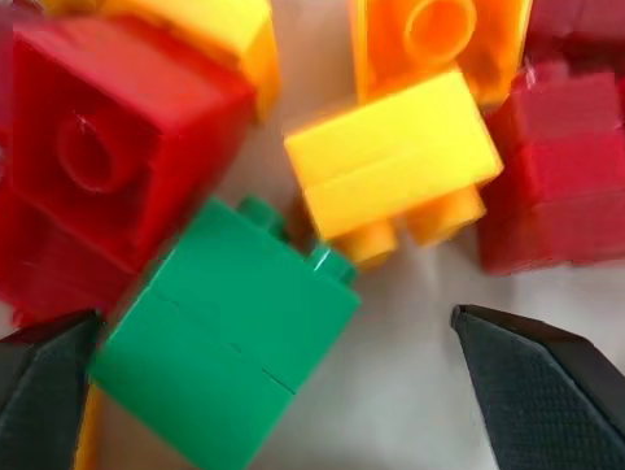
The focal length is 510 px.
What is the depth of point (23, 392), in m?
0.069
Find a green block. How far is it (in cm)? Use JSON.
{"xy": [234, 320], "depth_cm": 8.6}
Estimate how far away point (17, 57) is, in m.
0.072
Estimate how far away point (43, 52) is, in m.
0.071
